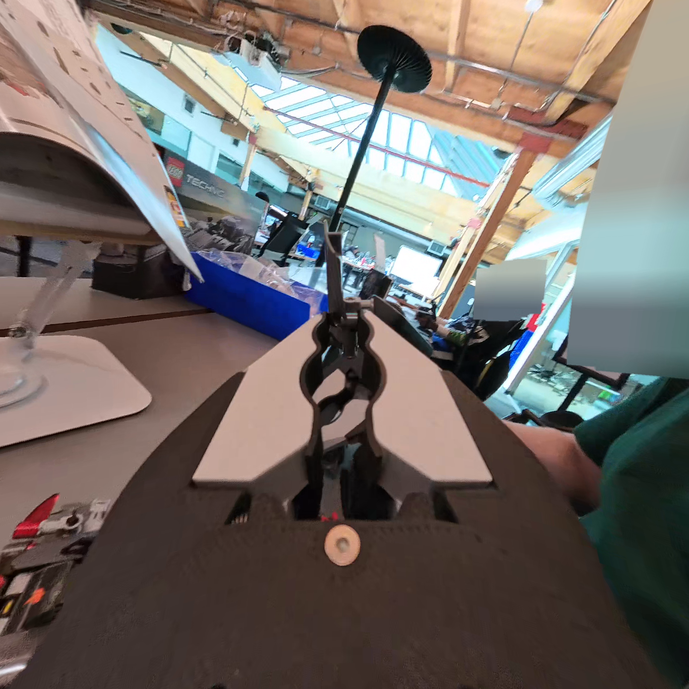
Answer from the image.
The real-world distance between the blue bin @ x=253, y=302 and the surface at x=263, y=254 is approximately 203.3 centimeters.
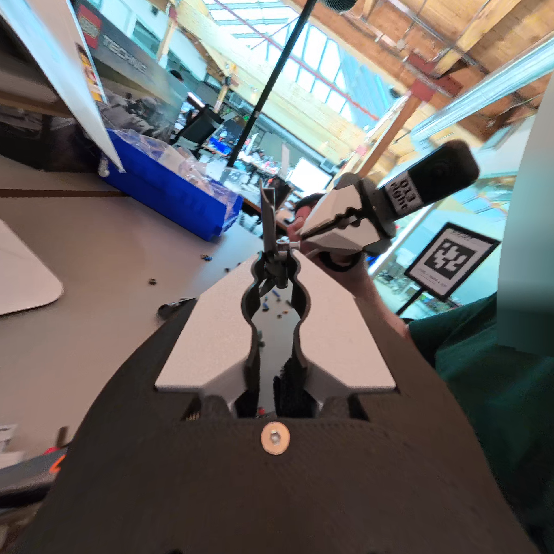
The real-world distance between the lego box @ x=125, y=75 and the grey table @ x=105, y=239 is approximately 35.0 centimeters.
